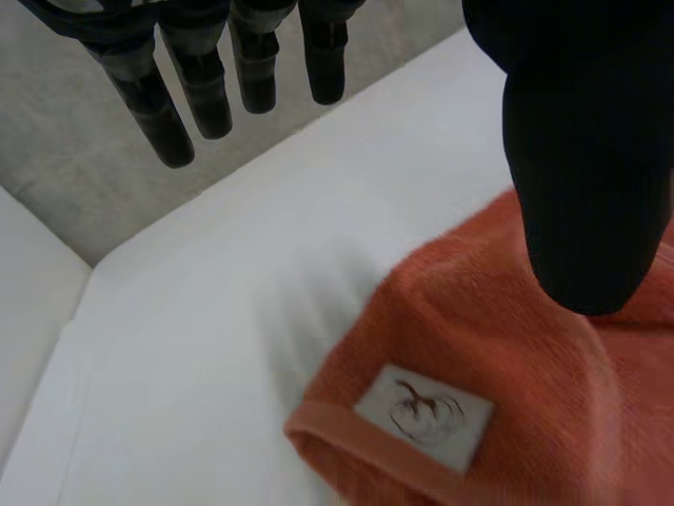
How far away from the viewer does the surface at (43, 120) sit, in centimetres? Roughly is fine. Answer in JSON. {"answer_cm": 54}
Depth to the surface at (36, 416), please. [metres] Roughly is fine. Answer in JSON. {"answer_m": 0.37}
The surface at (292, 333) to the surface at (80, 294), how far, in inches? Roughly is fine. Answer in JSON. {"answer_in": 17}
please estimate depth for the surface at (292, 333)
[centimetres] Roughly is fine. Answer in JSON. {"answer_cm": 29}
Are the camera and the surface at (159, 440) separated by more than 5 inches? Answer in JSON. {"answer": true}
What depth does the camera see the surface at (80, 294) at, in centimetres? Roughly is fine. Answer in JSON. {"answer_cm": 56}
